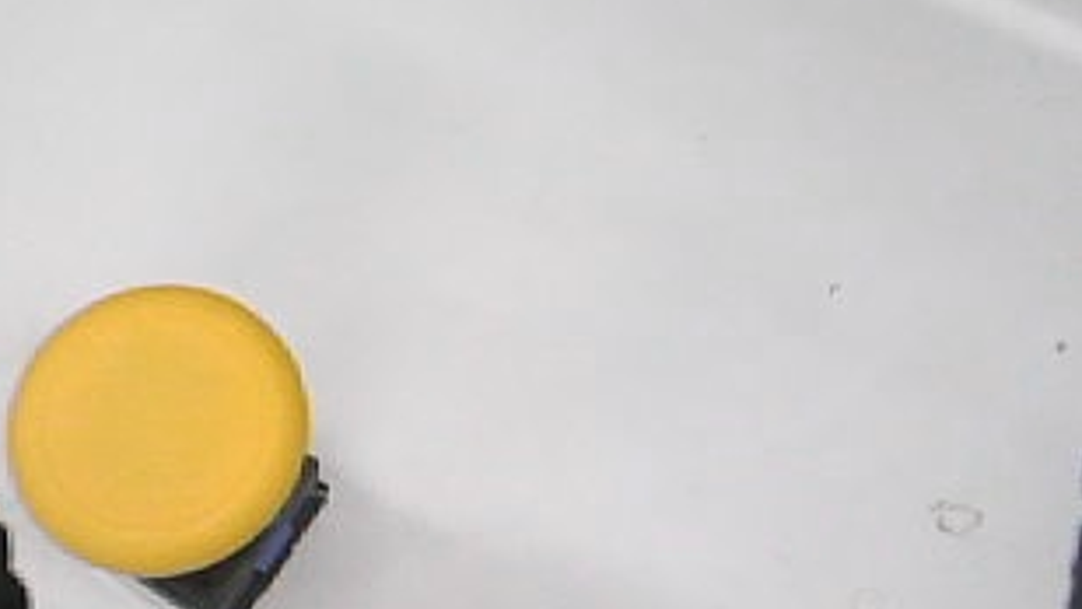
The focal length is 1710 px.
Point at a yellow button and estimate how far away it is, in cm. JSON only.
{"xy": [162, 428], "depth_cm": 22.2}
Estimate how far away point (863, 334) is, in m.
0.320
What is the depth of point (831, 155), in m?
0.334
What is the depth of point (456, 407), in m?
0.304
